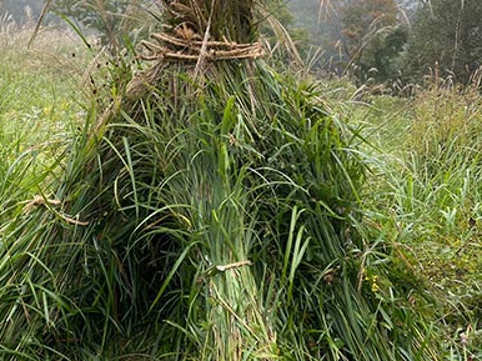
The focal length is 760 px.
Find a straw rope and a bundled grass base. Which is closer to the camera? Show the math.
Straw rope: pixel (196, 48), depth ≈ 224.7 cm
Bundled grass base: pixel (219, 280), depth ≈ 199.9 cm
Comparison: 199.9 < 224.7
Closer: bundled grass base
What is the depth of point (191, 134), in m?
2.16
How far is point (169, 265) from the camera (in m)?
2.34
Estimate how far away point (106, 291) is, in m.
2.32
